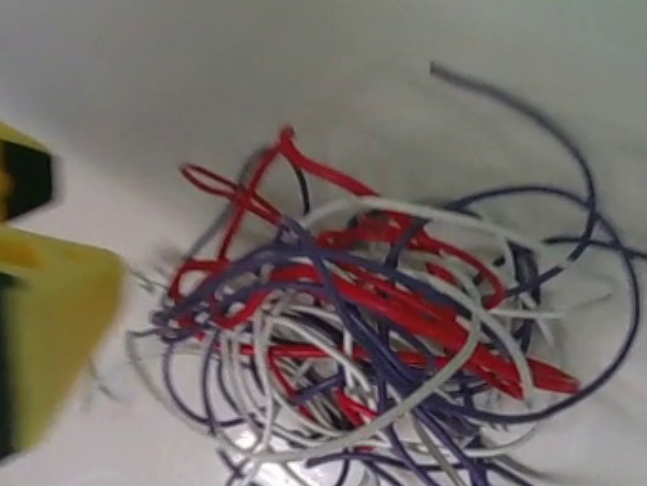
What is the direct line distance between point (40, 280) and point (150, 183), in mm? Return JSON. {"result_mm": 124}
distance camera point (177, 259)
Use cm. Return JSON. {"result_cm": 23.7}
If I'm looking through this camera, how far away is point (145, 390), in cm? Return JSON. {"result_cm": 23.8}
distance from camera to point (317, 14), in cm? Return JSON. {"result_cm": 22.3}
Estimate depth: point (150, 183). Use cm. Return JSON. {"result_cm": 24.5}
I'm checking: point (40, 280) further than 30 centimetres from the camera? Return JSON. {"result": false}
